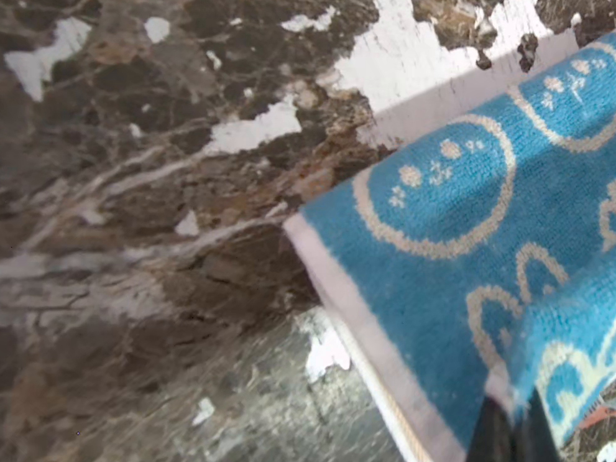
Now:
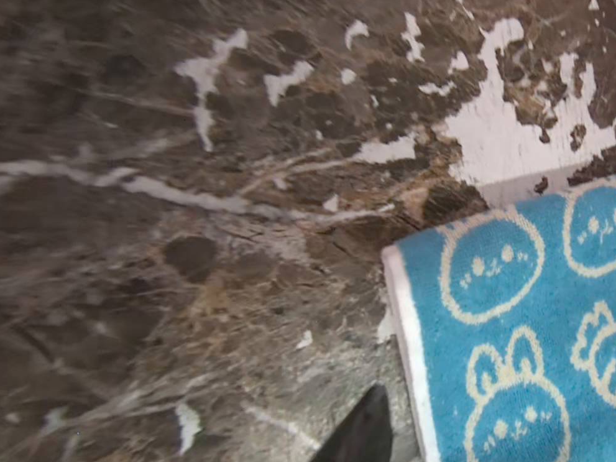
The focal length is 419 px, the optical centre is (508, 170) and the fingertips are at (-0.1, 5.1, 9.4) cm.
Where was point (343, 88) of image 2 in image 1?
[155, 50]
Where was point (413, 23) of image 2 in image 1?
out of view
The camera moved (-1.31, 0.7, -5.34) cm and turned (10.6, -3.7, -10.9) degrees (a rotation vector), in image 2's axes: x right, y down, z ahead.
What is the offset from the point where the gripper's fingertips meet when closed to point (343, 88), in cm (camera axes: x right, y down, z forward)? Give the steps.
Same point in image 1: (155, 50)
Lens distortion: small
Without the rotation = (155, 50) rotated by (-10.6, 3.7, 10.9) degrees = (232, 78)
Shift in x = 232 - 343 = -111 px
Pixels from centre = 232 - 508 = -276 px
Depth = (focal length * move right - pixels from centre * move ahead) / shift = (419 * (-1.31) - (-276) * (-5.34)) / (-111) = (-548.89 - 1473.84) / (-111) = -2022.73 / (-111) = 18.2 cm
Right of the camera ≈ -7.1 cm
Down from the camera ≈ -3.3 cm
Offset = (right, down, depth) - fingertips = (-7.1, -3.3, 18.2) - (-0.1, 5.1, 9.4) = (-7.0, -8.4, 8.8) cm
If I closed now, would that point be between the fingertips? no
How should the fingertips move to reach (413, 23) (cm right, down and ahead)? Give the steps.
Same point in image 1: out of view, so can't triangulate
Estimated depth ≈ 19.3 cm
Right of the camera ≈ -4.3 cm
Down from the camera ≈ -6.3 cm
Offset = (right, down, depth) - fingertips = (-4.3, -6.3, 19.3) - (-0.1, 5.1, 9.4) = (-4.2, -11.4, 9.9) cm
If I closed now, would that point be between the fingertips? no
